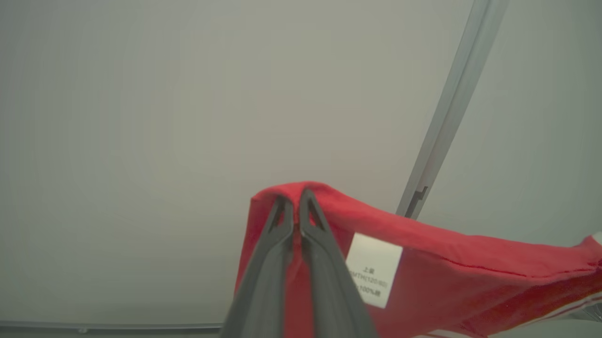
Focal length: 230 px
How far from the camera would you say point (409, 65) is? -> 342 mm.
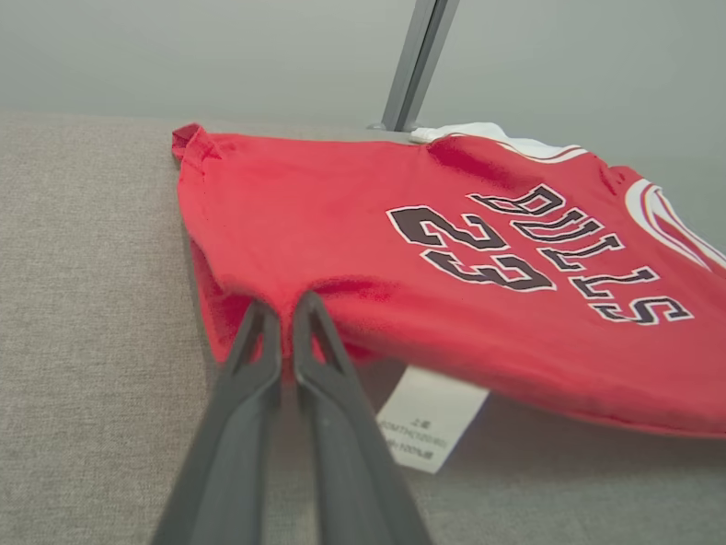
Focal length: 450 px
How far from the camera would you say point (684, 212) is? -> 443 mm.
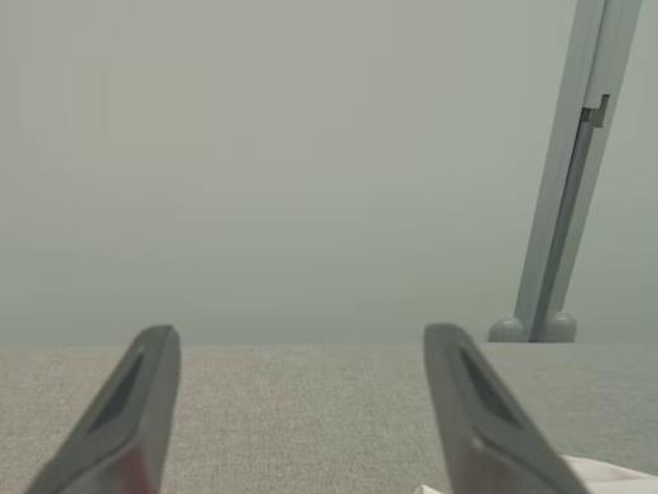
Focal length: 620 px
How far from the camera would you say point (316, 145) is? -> 655 mm.
